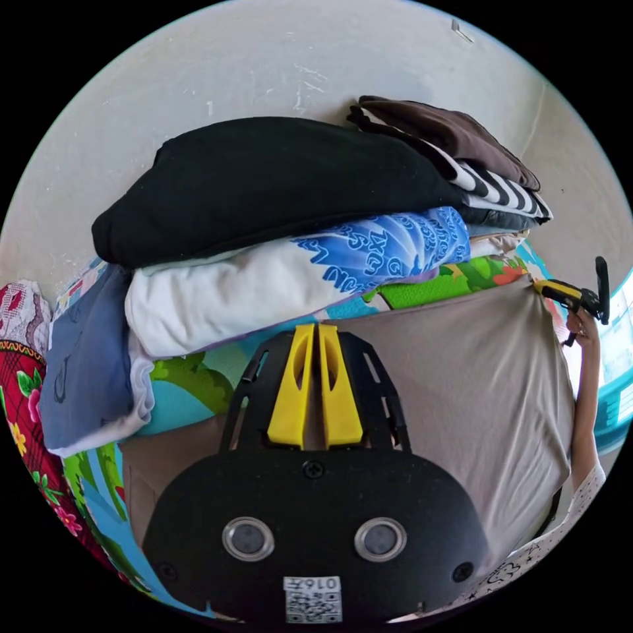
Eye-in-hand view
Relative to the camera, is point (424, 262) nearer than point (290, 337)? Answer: Nope
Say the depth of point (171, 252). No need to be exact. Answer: 0.12 m
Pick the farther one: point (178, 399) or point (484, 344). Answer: Point (484, 344)
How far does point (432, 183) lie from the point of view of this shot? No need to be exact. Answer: 0.15 m
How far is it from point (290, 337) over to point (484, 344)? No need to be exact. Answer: 0.31 m
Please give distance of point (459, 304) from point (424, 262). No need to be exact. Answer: 0.15 m
